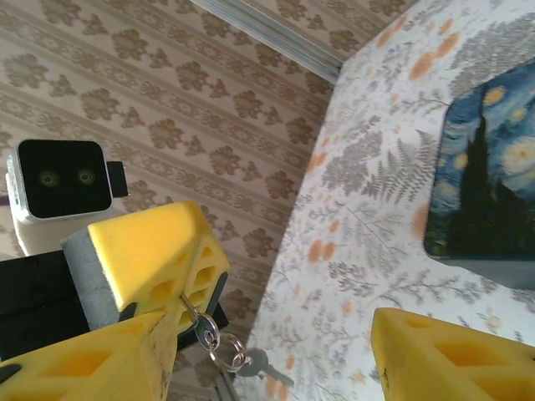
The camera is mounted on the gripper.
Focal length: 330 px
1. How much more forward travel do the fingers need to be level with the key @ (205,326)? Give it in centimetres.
approx. 3.3 centimetres
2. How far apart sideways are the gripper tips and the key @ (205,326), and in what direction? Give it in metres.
left: 0.028 metres
